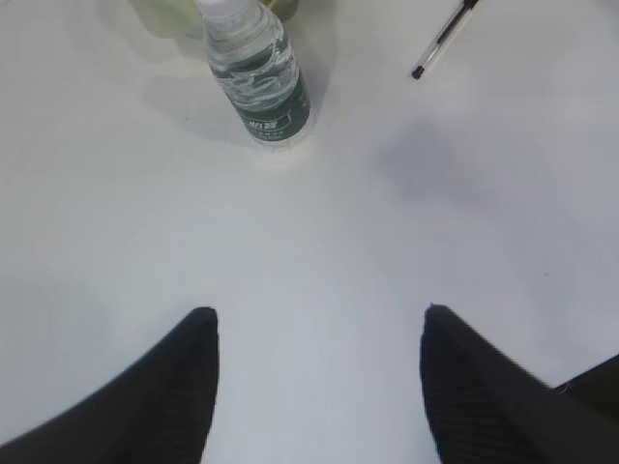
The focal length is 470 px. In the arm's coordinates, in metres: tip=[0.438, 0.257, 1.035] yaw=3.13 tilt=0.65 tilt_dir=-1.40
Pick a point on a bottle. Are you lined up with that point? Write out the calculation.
Bottle: at (254, 67)
Going straight down, the gripper lands at: (359, 345)
Offset right in the picture ≈ -0.059 m
Offset up in the picture ≈ 0.171 m
Picture right, in the arm's axes = (cos(yaw), sin(yaw)) = (cos(3.13), sin(3.13)) = (-1.000, 0.012)
Picture up, in the arm's axes = (-sin(yaw), cos(yaw)) = (-0.012, -1.000)
Move = offset right * picture right + offset up * picture up = -0.059 * (-1.000, 0.012) + 0.171 * (-0.012, -1.000) = (0.057, -0.172) m
Target = tip + move = (0.438, 0.257) + (0.057, -0.172) = (0.495, 0.085) m
Distance to move = sqrt(0.057^2 + (-0.172)^2) = 0.181 m
Lined up (within 0.02 m)? 0.181 >= 0.02, so no
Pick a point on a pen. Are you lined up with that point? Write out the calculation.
Pen: at (456, 23)
Going straight down, the gripper lands at: (359, 345)
Offset right in the picture ≈ 0.093 m
Offset up in the picture ≈ 0.281 m
Picture right, in the arm's axes = (cos(yaw), sin(yaw)) = (cos(3.13), sin(3.13)) = (-1.000, 0.012)
Picture up, in the arm's axes = (-sin(yaw), cos(yaw)) = (-0.012, -1.000)
Move = offset right * picture right + offset up * picture up = 0.093 * (-1.000, 0.012) + 0.281 * (-0.012, -1.000) = (-0.096, -0.280) m
Target = tip + move = (0.438, 0.257) + (-0.096, -0.280) = (0.342, -0.023) m
Distance to move = sqrt((-0.096)^2 + (-0.280)^2) = 0.296 m
Lined up (within 0.02 m)? 0.296 >= 0.02, so no
